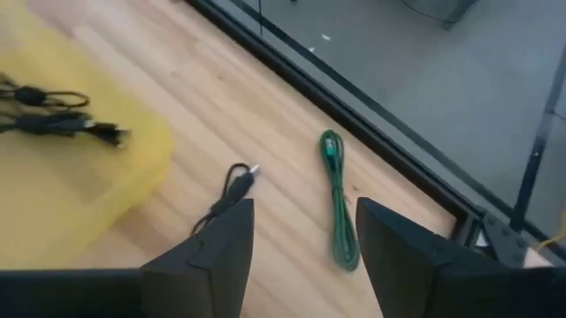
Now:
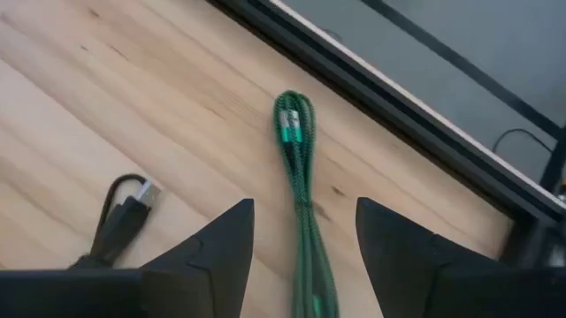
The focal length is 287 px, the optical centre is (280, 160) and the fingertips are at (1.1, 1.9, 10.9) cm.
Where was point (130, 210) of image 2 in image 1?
[245, 179]
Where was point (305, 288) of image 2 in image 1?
[341, 239]
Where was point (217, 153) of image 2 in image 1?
[288, 158]
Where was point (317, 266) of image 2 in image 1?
[347, 224]
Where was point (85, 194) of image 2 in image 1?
[214, 171]
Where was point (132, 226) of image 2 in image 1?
[244, 189]
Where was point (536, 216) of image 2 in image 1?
[467, 212]
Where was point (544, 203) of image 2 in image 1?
[471, 206]
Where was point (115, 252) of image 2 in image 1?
[234, 201]
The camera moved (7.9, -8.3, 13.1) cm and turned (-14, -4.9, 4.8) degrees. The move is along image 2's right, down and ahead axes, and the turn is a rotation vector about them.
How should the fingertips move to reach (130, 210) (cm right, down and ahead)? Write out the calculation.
Same point in image 1: (245, 179)
Lens distortion: small
Without the rotation = (245, 179) rotated by (14, 4.9, -4.8) degrees = (268, 110)
Disparity in x = 268 − 130 = 138 px
Pixels from centre = 268 − 280 = -12 px
Depth = (focal length × move right − pixels from centre × move ahead) / disparity = (287 × 7.9 − (-12) × 13.1) / 138 = (2267.3 − (-157.2)) / 138 = 2424.5 / 138 = 17.6 cm
Right of the camera = (x − centre x) × depth / focal length = (130 − 280) × 17.6 / 287 = -9.2 cm
Down from the camera = (y − centre y) × depth / focal length = (210 − 160) × 17.6 / 287 = 3.1 cm
Offset = (right, down, depth) − fingertips = (-9.2, 3.1, 17.6) − (1.1, 1.9, 10.9) = (-10.3, 1.2, 6.7) cm
Between the fingers? no
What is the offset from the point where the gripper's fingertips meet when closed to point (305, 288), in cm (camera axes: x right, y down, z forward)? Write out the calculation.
Same point in image 1: (341, 239)
Lens distortion: small
Without the rotation = (341, 239) rotated by (14, 4.9, -4.8) degrees = (368, 162)
Disparity in y = 162 − 288 = -126 px
Pixels from centre = 162 − 160 = 2 px
Depth = (focal length × move down − pixels from centre × move ahead) / disparity = (287 × (-8.3) − 2 × 13.1) / (-126) = (-2382.1 − 26.2) / (-126) = -2408.3 / (-126) = 19.1 cm
Right of the camera = (x − centre x) × depth / focal length = (305 − 280) × 19.1 / 287 = 1.7 cm
Down from the camera = (y − centre y) × depth / focal length = (288 − 160) × 19.1 / 287 = 8.5 cm
Offset = (right, down, depth) − fingertips = (1.7, 8.5, 19.1) − (1.1, 1.9, 10.9) = (0.6, 6.6, 8.2) cm
Between the fingers? no
